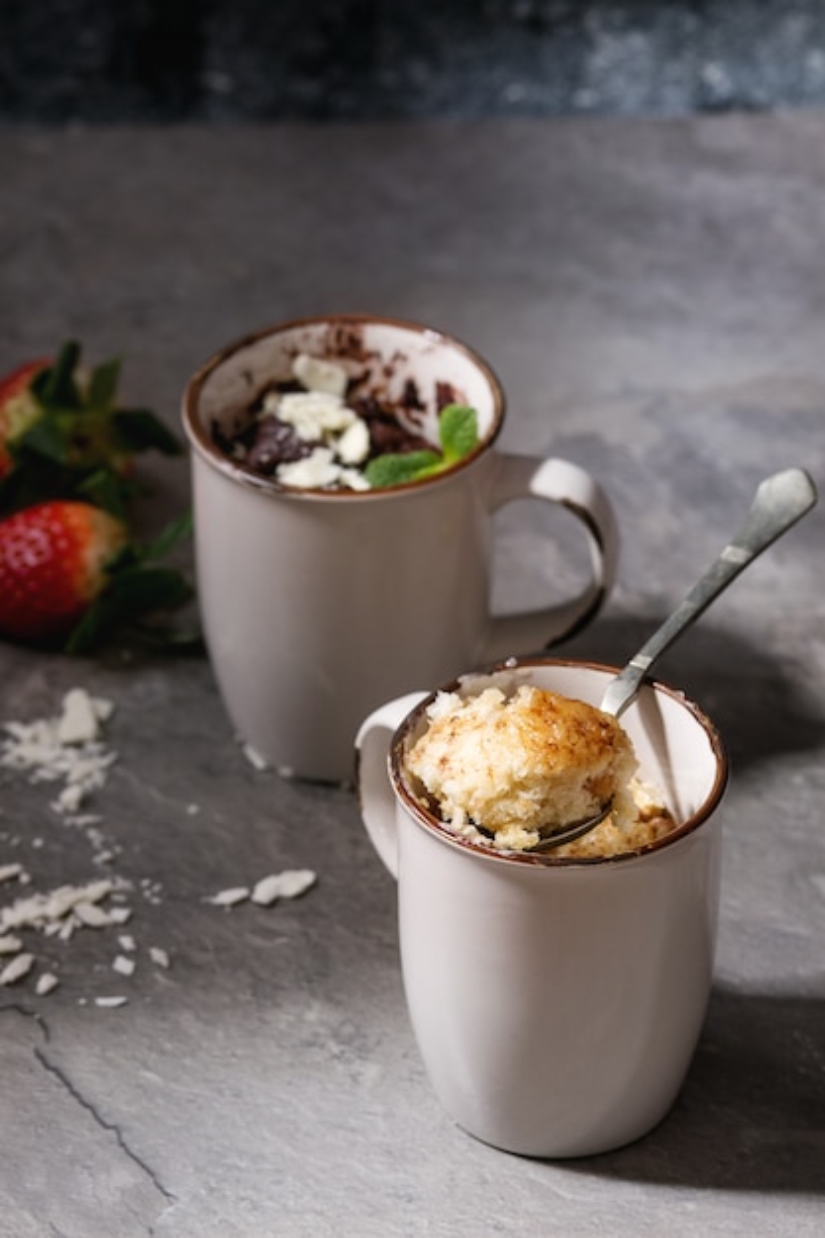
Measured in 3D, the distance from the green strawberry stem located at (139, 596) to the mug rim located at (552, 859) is 0.266m.
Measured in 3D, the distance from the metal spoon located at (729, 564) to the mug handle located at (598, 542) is 0.101m.
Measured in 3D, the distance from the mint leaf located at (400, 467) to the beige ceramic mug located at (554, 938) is 0.186m.
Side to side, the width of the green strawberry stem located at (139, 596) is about 0.036m.
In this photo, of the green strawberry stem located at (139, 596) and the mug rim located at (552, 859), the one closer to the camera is the mug rim.
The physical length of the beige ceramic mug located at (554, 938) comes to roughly 0.118m.
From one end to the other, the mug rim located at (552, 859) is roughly 0.078m.
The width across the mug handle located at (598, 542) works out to 0.038m.
